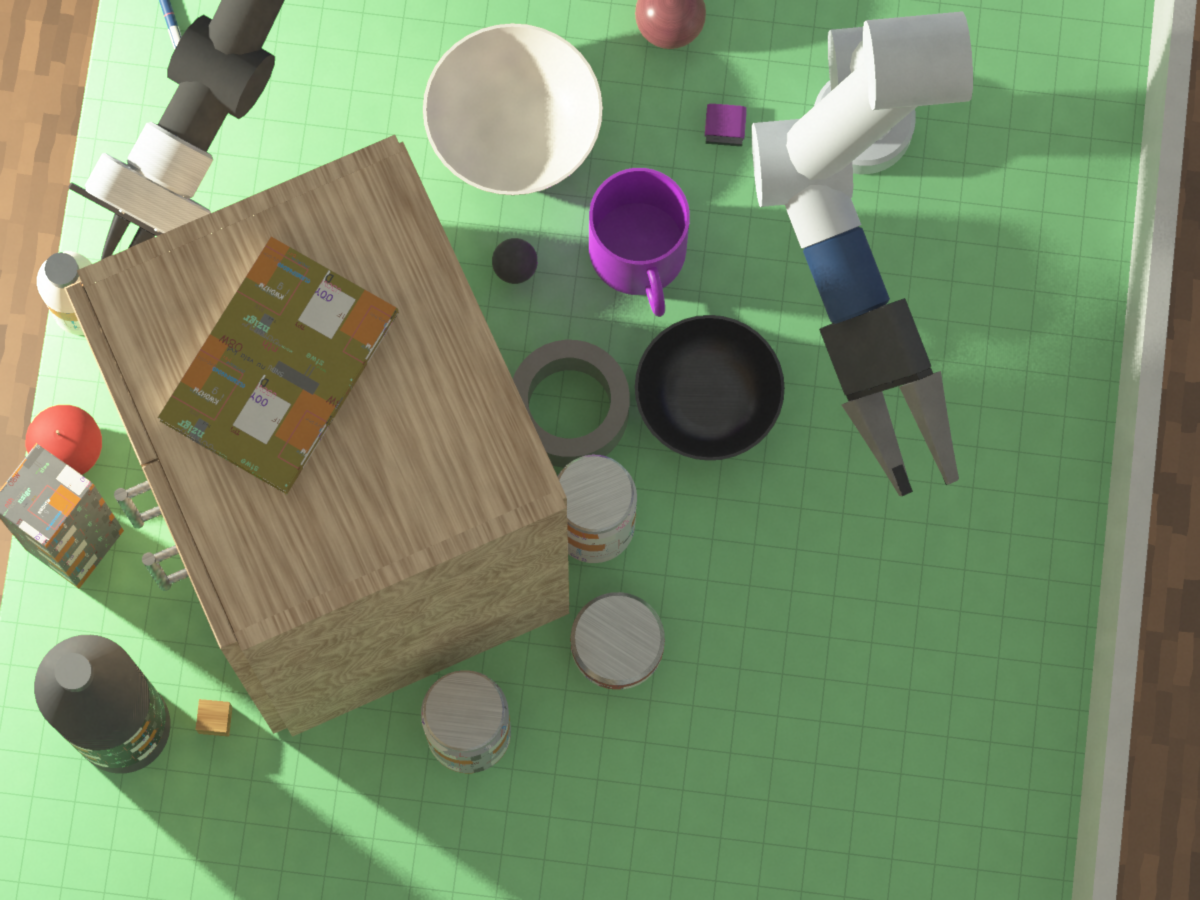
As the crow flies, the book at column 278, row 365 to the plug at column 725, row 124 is 0.7 meters.
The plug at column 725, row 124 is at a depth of 3.3 meters.
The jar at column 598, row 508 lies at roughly 3.1 meters from the camera.
